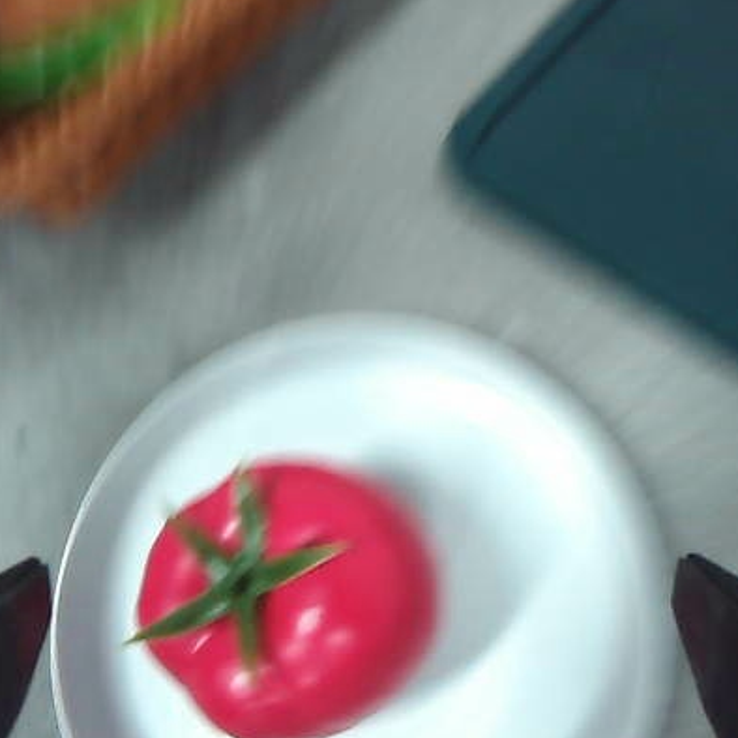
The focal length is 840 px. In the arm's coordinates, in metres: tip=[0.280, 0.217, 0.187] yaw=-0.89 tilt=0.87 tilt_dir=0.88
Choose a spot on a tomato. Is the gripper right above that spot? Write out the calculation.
Tomato: at (285, 598)
Spot straight below the gripper: (473, 704)
Error right in the image ≈ -0.040 m
Error up in the image ≈ 0.020 m
Image right, in the arm's axes = (cos(yaw), sin(yaw)) = (cos(-0.89), sin(-0.89)) = (0.629, -0.777)
Image up, in the arm's axes = (-sin(yaw), cos(yaw)) = (0.777, 0.629)
Move = error right × image right + error up × image up = -0.040 × (0.629, -0.777) + 0.020 × (0.777, 0.629) = (-0.010, 0.044) m
Goal = tip + move = (0.280, 0.217) + (-0.010, 0.044) = (0.270, 0.261) m
Length of the move = √((-0.010)² + 0.044²) = 0.045 m
Lined up (within 0.02 m)? 0.045 ≥ 0.02, so no
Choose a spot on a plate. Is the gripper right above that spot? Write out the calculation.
Plate: at (527, 722)
Spot straight below the gripper: (473, 704)
Error right in the image ≈ 0.015 m
Error up in the image ≈ -0.004 m
Image right, in the arm's axes = (cos(yaw), sin(yaw)) = (cos(-0.89), sin(-0.89)) = (0.629, -0.777)
Image up, in the arm's axes = (-sin(yaw), cos(yaw)) = (0.777, 0.629)
Move = error right × image right + error up × image up = 0.015 × (0.629, -0.777) + (-0.004) × (0.777, 0.629) = (0.006, -0.014) m
Goal = tip + move = (0.280, 0.217) + (0.006, -0.014) = (0.286, 0.203) m
Length of the move = √(0.006² + (-0.014)²) = 0.015 m
Lined up (within 0.02 m)? 0.015 < 0.02, so yes
